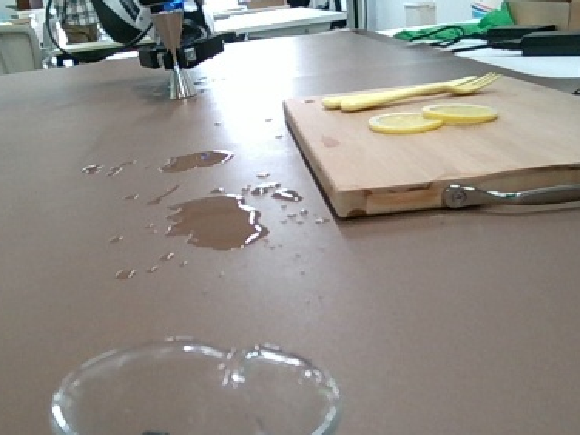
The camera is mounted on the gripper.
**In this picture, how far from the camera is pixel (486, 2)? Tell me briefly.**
Somewhere near 1527mm.

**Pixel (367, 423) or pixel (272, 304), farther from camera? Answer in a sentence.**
Pixel (272, 304) lies farther out.

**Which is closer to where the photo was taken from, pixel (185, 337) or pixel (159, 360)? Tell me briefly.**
Looks like pixel (159, 360).

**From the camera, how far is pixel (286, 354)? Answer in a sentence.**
I'd say 223mm.

